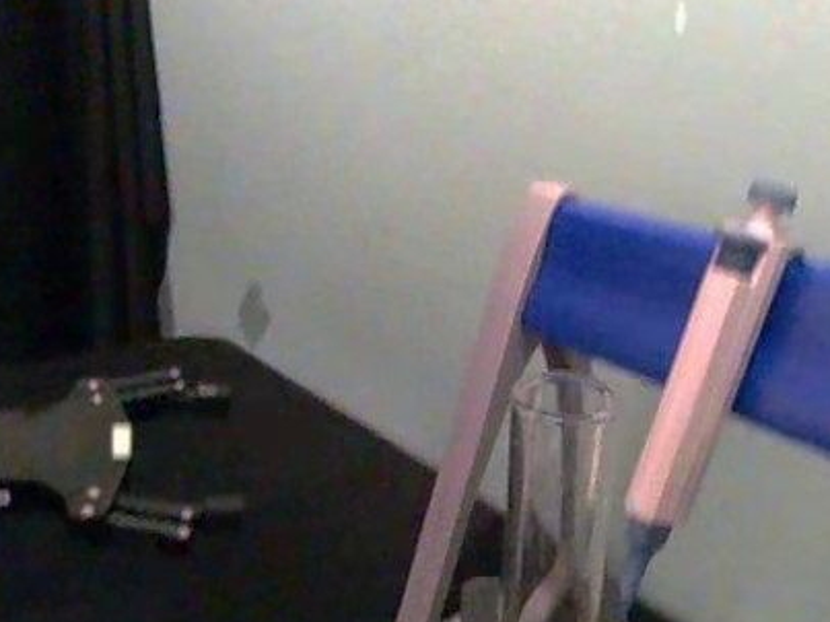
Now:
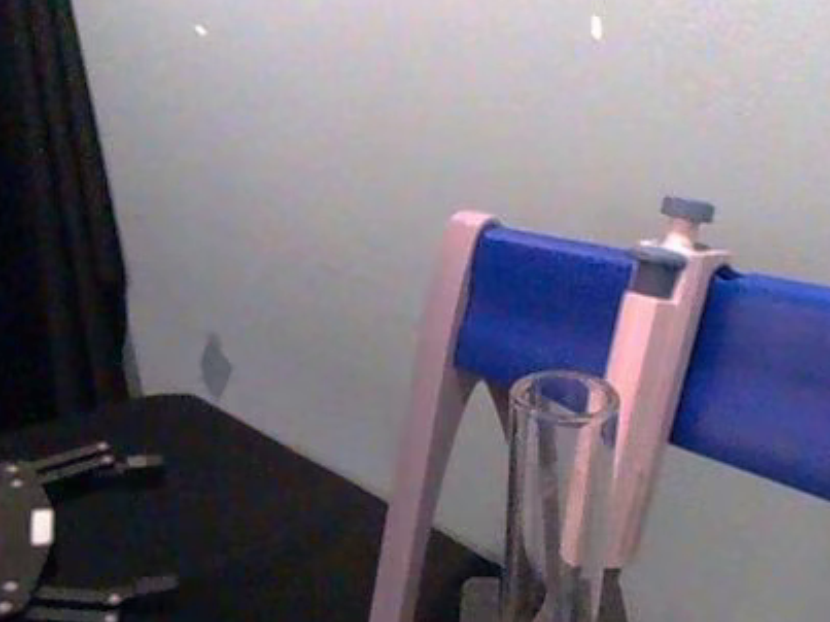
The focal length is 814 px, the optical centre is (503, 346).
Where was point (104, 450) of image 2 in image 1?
[175, 376]
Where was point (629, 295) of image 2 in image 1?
[709, 275]
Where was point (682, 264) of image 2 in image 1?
[763, 249]
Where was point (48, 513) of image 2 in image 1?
[127, 430]
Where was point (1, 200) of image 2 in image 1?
[56, 134]
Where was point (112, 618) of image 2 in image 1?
[184, 531]
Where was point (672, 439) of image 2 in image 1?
[735, 410]
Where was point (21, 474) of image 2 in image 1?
[101, 391]
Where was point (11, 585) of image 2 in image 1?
[94, 492]
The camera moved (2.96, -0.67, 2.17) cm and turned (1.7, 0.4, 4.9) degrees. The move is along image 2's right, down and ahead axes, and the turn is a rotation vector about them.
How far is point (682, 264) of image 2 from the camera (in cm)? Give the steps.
Same point in image 1: (763, 249)
Lens distortion: small
With the camera's turn undone = (763, 249) rotated by (-1.7, -0.4, -4.9) degrees = (748, 252)
Parallax in x = 748 - 682 = 66 px
Pixels from centre = 748 - 503 = 245 px
Depth = (focal length × move right - pixels from centre × move ahead) / parallax = (814 × 2.96 - 245 × 2.17) / 66 = (2409.44 - 531.65) / 66 = 1877.79 / 66 = 28.5 cm
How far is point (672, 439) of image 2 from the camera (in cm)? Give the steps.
Same point in image 1: (735, 410)
Lens distortion: small
With the camera's turn undone = (735, 410) rotated by (-1.7, -0.4, -4.9) degrees = (735, 414)
Parallax in x = 735 - 672 = 63 px
Pixels from centre = 735 - 503 = 232 px
Depth = (focal length × move right - pixels from centre × move ahead) / parallax = (814 × 2.96 - 232 × 2.17) / 63 = (2409.44 - 503.44) / 63 = 1906 / 63 = 30.3 cm
